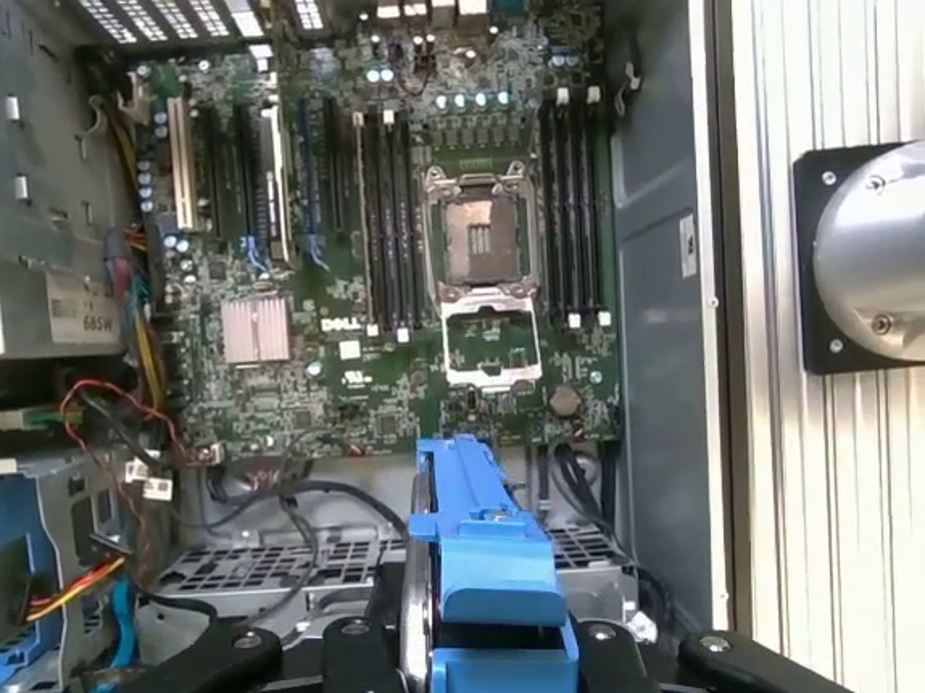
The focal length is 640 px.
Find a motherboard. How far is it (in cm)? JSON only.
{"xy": [374, 200], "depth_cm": 44.1}
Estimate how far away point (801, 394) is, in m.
0.484
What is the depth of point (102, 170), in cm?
40.5
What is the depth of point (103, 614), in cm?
35.7
